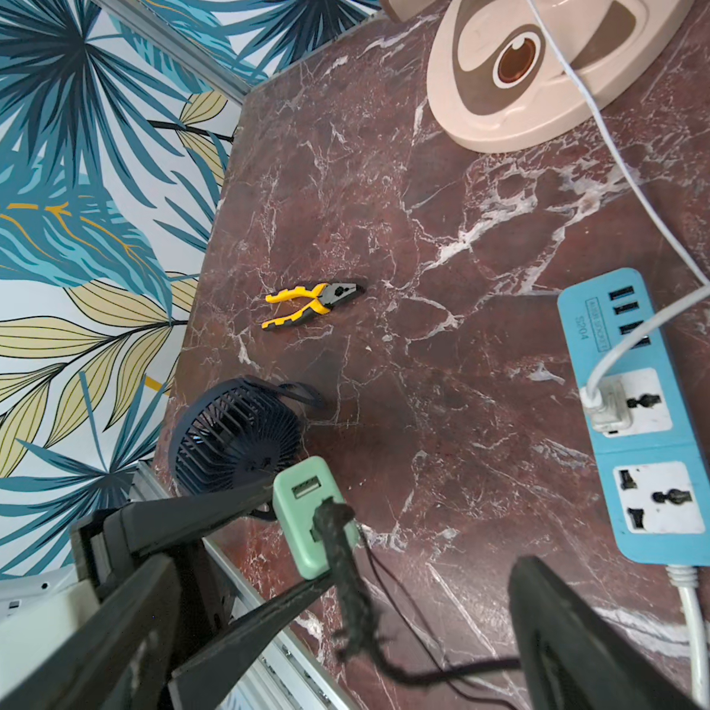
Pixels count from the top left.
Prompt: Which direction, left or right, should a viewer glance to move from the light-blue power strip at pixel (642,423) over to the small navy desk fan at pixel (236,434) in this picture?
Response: left

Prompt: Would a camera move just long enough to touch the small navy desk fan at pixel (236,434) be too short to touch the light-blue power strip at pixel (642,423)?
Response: no

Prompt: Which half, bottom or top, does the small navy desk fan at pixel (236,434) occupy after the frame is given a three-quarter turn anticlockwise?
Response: top

